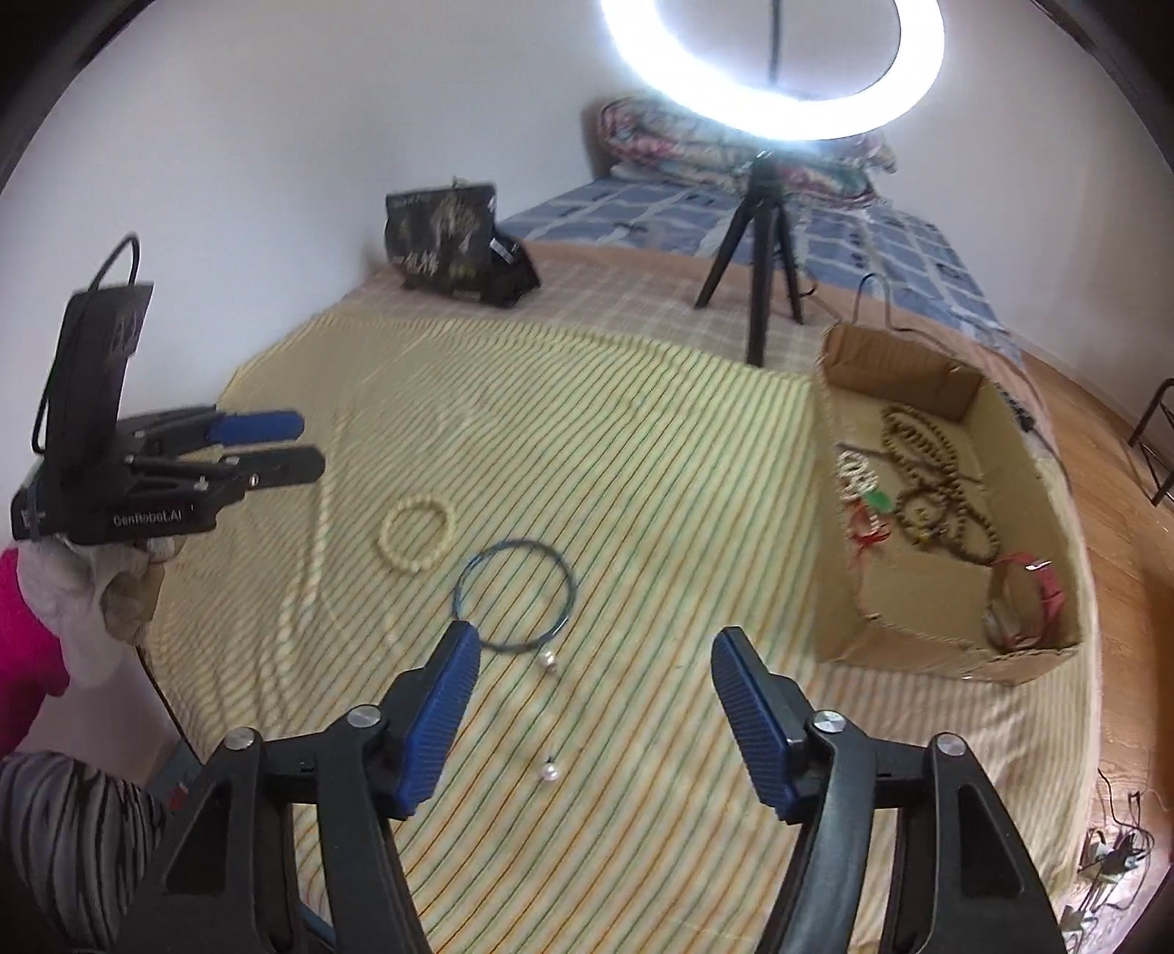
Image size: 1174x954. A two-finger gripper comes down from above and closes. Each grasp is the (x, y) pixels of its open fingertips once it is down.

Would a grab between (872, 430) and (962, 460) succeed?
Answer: Yes

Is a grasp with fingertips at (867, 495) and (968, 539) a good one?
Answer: No

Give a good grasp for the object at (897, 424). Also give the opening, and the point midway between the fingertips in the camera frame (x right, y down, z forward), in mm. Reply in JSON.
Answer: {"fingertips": [[873, 431], [963, 470]], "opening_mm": 87, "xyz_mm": [257, -46, 281]}

